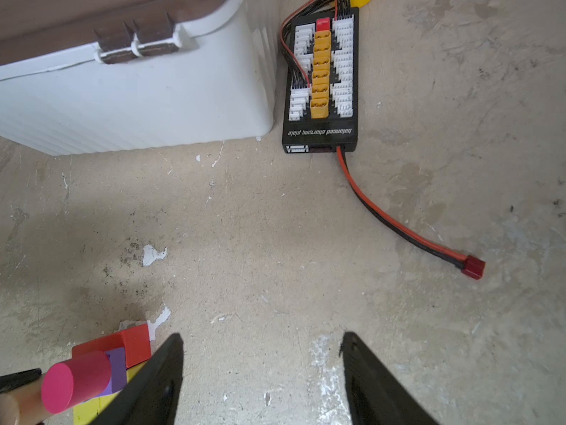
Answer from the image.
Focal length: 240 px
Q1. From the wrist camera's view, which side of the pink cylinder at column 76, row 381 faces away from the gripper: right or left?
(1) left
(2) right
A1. 1

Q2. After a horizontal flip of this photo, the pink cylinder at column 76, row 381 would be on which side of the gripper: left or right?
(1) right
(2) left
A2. 1

